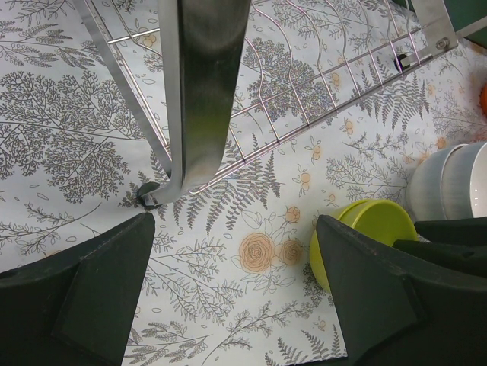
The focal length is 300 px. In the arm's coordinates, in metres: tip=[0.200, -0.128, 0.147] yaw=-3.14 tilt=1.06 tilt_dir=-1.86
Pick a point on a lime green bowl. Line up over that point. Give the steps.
Lime green bowl: at (379, 219)
Where the gripper would land: (169, 220)
Gap right in the picture ~ 0.202 m
Gap up in the picture ~ 0.003 m
Picture right, in the arm's axes = (cos(yaw), sin(yaw)) = (cos(-3.14), sin(-3.14)) = (-1.000, -0.002)
Picture up, in the arm's axes = (-sin(yaw), cos(yaw)) = (0.002, -1.000)
Move = gap right * picture right + gap up * picture up = 0.202 * (-1.000, -0.002) + 0.003 * (0.002, -1.000) = (-0.202, -0.003) m
New position = tip + move = (0.200, -0.128) + (-0.202, -0.003) = (-0.002, -0.131) m
Distance to move = sqrt((-0.202)**2 + (-0.003)**2) = 0.202 m
Lined up to begin with (within 0.02 m)? 0.202 >= 0.02, so no
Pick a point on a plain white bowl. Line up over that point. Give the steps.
Plain white bowl: at (423, 190)
Where the gripper would land: (169, 220)
Gap right in the picture ~ 0.284 m
Gap up in the picture ~ 0.038 m
Picture right, in the arm's axes = (cos(yaw), sin(yaw)) = (cos(-3.14), sin(-3.14)) = (-1.000, -0.002)
Picture up, in the arm's axes = (-sin(yaw), cos(yaw)) = (0.002, -1.000)
Move = gap right * picture right + gap up * picture up = 0.284 * (-1.000, -0.002) + 0.038 * (0.002, -1.000) = (-0.284, -0.039) m
New position = tip + move = (0.200, -0.128) + (-0.284, -0.039) = (-0.084, -0.167) m
Distance to move = sqrt((-0.284)**2 + (-0.039)**2) = 0.287 m
Lined up to begin with (within 0.02 m)? 0.287 >= 0.02, so no
